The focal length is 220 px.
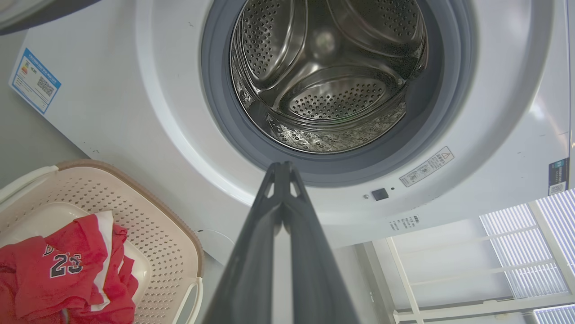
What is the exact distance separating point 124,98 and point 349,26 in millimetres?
538

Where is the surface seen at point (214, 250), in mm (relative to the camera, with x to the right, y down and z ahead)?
(-177, 237, 552)

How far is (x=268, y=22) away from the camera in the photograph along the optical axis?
2.020 feet

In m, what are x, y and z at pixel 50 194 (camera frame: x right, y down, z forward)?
(-0.388, 0.063, 0.347)

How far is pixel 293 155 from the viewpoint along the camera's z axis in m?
0.427

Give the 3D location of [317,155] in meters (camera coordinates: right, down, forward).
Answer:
(0.061, -0.002, 0.428)

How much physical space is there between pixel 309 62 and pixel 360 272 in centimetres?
136.9

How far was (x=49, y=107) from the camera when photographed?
376mm

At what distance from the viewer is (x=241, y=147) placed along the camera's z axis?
37.6 centimetres

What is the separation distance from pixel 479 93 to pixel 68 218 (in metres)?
0.675

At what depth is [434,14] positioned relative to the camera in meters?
0.229

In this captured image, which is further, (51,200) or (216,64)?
(51,200)

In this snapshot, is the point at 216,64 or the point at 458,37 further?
the point at 216,64

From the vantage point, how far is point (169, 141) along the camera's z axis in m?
0.370

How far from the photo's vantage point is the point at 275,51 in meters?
0.650

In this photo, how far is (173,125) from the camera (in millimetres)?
366

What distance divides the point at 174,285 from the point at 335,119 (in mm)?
623

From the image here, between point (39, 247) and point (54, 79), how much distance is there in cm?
26.0

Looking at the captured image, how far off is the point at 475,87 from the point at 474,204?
0.188 m

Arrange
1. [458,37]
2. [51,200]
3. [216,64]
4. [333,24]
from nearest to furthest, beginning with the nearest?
[458,37]
[216,64]
[51,200]
[333,24]

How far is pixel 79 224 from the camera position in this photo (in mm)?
358

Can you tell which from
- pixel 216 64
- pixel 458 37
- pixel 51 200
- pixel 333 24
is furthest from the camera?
pixel 333 24
